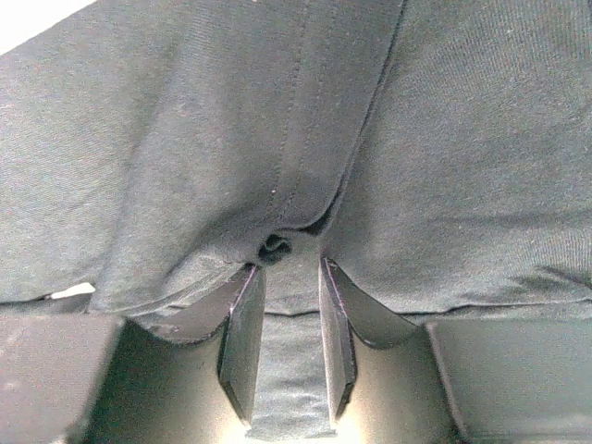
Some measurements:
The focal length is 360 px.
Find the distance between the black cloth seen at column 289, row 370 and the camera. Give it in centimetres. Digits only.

19.6

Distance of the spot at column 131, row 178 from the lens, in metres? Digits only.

0.142

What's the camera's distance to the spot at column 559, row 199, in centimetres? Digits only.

11.1

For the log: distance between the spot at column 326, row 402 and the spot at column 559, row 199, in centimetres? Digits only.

15.8

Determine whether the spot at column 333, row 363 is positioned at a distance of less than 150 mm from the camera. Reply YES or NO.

YES

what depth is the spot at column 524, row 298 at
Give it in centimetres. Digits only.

12.9

